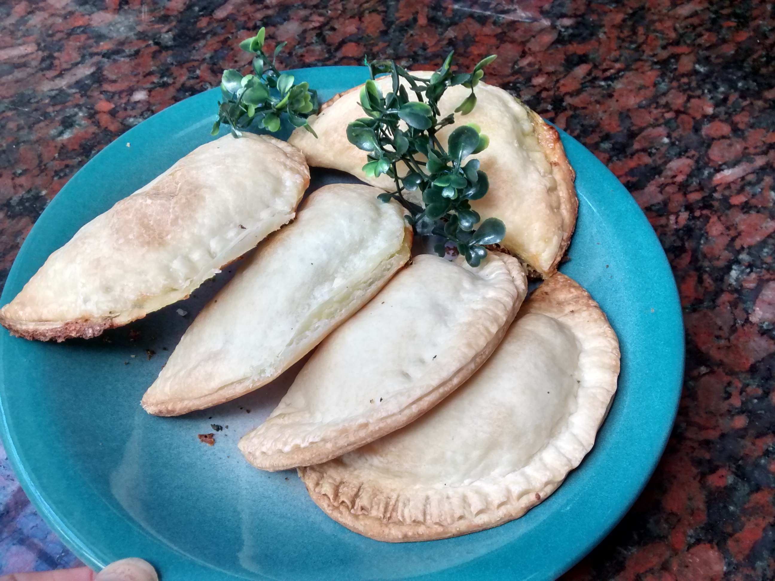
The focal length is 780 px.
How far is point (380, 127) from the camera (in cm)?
29.5
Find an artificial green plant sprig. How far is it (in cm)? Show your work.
Position in the image: (428, 155)
Opposite edges: (386, 60), (477, 265)
Apparent size = √((477 - 386)² + (265 - 60)²) = 224 px
True size ≈ 8.5 cm
Depth = focal length · true size / apparent size = 780 · 8.5 / 224 = 29.6 cm
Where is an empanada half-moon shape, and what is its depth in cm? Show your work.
Position in the image: (487, 432)
Opposite edges: (356, 531), (614, 334)
Apparent size = √((614 - 356)² + (531 - 334)²) = 325 px
True size ≈ 12.0 cm
Depth = focal length · true size / apparent size = 780 · 12.0 / 325 = 28.8 cm
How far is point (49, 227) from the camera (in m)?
0.33
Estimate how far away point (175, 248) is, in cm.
28.2
